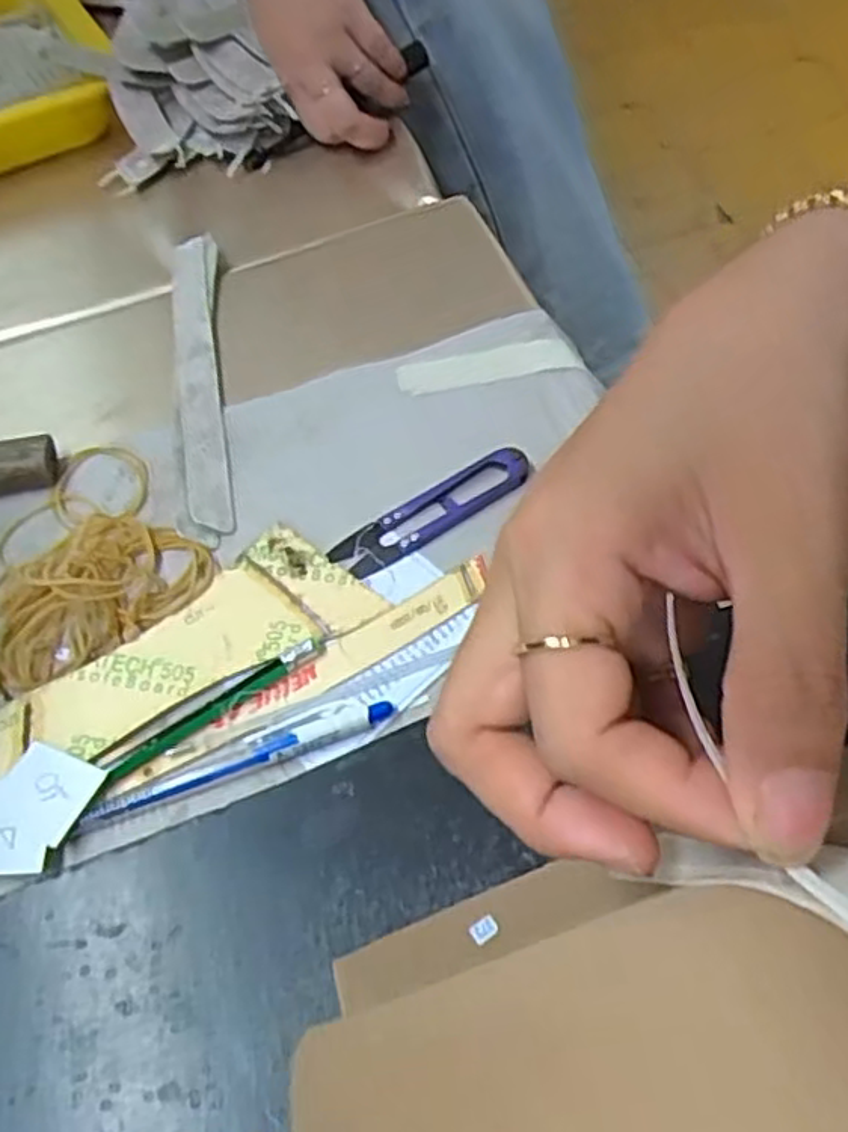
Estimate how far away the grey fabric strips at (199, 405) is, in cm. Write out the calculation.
Edges: (191, 239), (211, 536)
Actual span across the view: about 14.7 cm
Span in the image = sqrt((211 - 191)^2 + (536 - 239)^2) = 298 px
Focal length: about 900 px
Distance = focal length * actual span / span in the image = 900 * 14.7 / 298 = 44.4 cm
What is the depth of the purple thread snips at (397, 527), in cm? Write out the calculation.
Edges: (338, 564), (526, 455)
Actual span across the view: about 9.4 cm
Span in the image = sqrt((526 - 338)^2 + (564 - 455)^2) = 217 px
Distance = focal length * actual span / span in the image = 900 * 9.4 / 217 = 39.0 cm
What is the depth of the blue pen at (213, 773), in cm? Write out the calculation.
Edges: (80, 820), (392, 704)
Actual span across the view: about 12.4 cm
Span in the image = sqrt((392 - 80)^2 + (820 - 704)^2) = 333 px
Distance = focal length * actual span / span in the image = 900 * 12.4 / 333 = 33.5 cm
